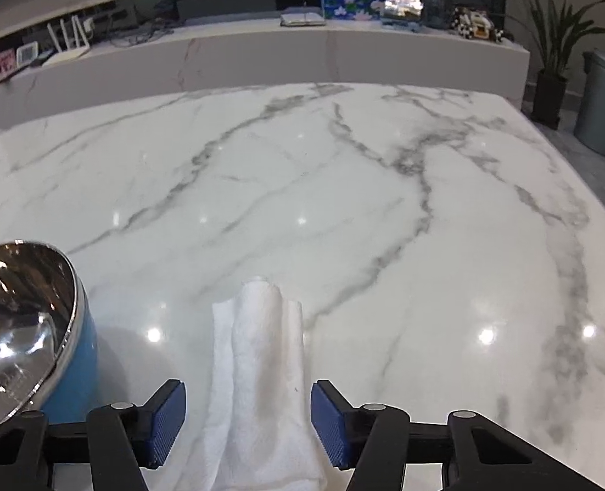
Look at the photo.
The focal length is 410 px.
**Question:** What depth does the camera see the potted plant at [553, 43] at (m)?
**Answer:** 1.21

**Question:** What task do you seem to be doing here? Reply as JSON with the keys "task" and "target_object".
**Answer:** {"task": "picking up or handling a cloth on a table", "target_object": "white cloth"}

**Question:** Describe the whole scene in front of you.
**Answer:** A white marble-patterned table with grey veins fills most of the view, with a white cloth lying between your two gripper fingers and a bowl with a shiny metal inside and blue outside at the left. Behind the table is a long pale ledge with various items on it, and a potted plant stands at the right near a grey bin-like container.

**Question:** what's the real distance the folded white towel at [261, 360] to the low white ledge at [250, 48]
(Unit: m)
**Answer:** 1.30

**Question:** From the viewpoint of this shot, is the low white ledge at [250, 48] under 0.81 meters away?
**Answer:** no

